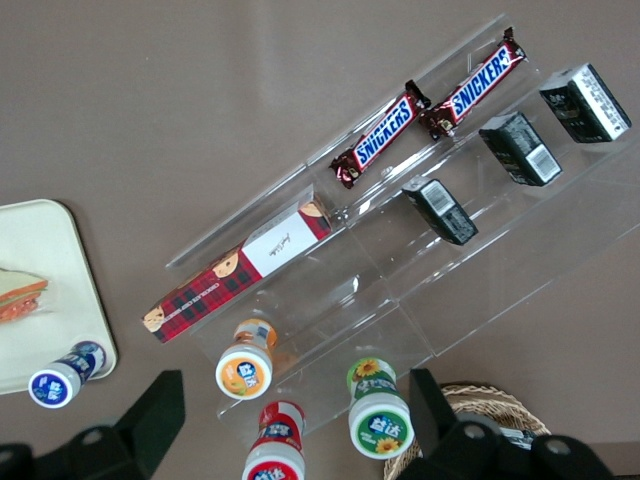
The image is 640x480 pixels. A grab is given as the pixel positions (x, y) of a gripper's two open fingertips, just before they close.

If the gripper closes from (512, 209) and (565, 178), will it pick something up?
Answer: No

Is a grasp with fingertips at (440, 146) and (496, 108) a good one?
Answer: No

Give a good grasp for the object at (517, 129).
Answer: [[486, 164], [545, 133]]

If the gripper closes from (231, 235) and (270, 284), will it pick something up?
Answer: Yes

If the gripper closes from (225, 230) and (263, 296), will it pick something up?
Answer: Yes

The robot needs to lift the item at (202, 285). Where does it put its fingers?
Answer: [[222, 245], [255, 289]]

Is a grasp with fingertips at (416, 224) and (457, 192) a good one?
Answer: Yes

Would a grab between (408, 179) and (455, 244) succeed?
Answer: No

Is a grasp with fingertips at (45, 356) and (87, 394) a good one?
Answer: Yes

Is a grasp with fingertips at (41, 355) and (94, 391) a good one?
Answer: Yes

